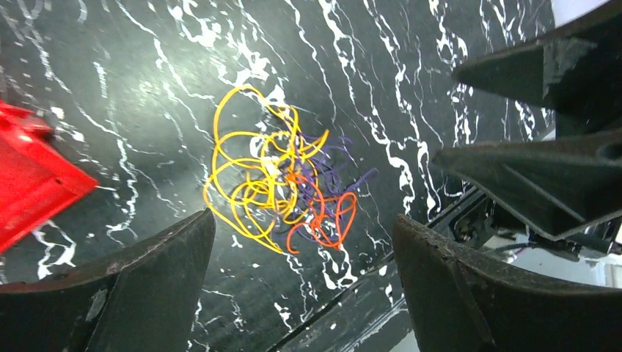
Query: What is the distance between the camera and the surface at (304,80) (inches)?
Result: roughly 12.9 in
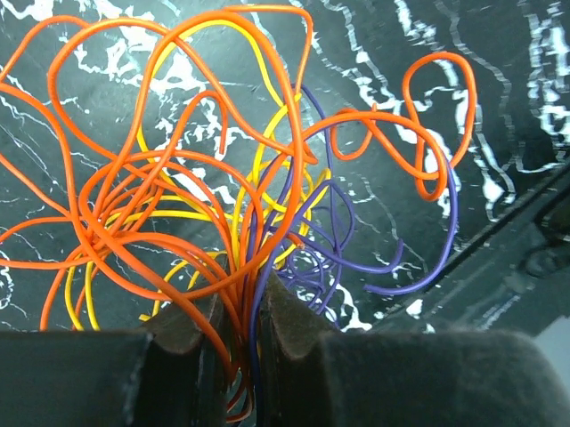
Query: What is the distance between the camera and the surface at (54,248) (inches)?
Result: roughly 9.1 in
